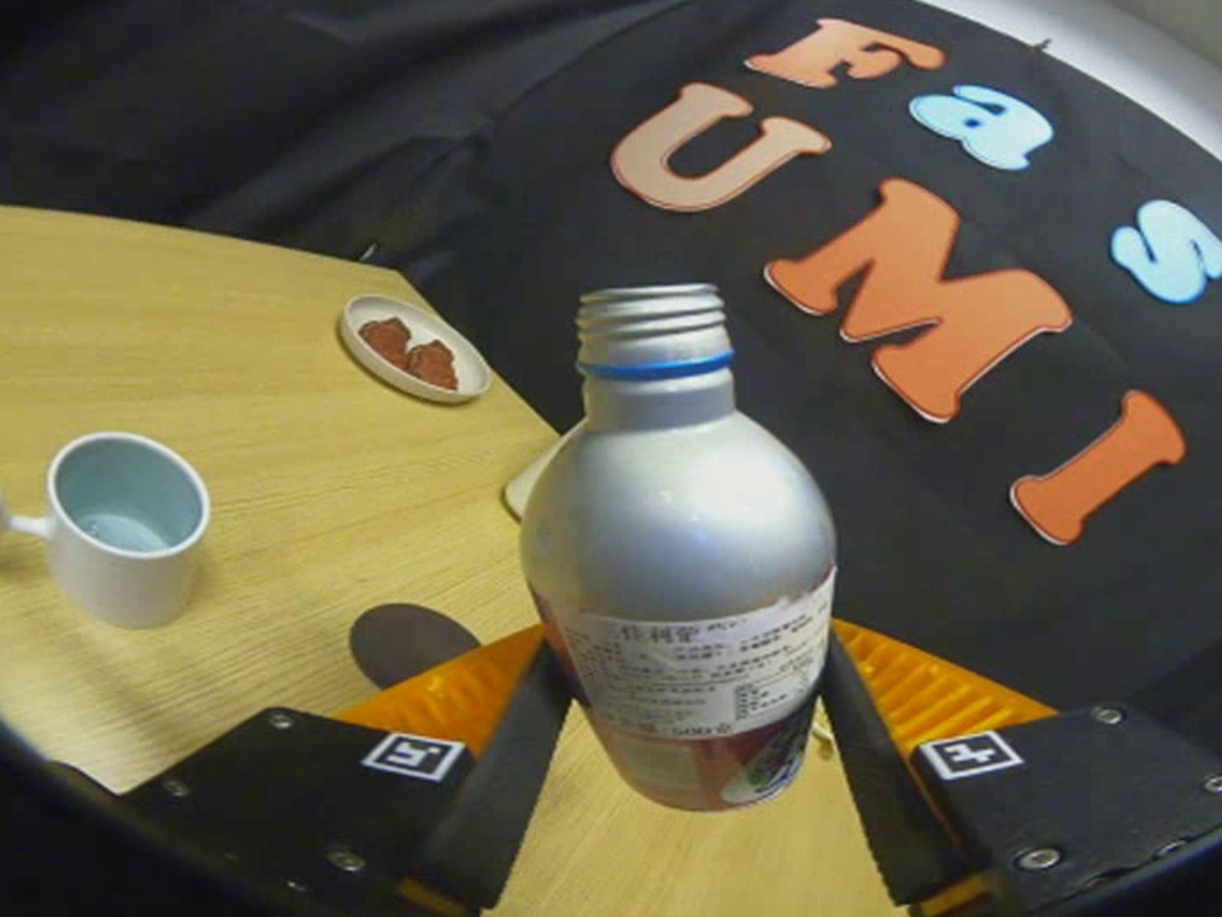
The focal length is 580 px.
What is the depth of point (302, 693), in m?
0.227
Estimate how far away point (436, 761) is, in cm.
7.1
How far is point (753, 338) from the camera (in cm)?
83.0
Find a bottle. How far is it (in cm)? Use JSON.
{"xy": [675, 516], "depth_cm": 9.8}
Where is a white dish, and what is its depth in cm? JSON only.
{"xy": [375, 306], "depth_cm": 61.5}
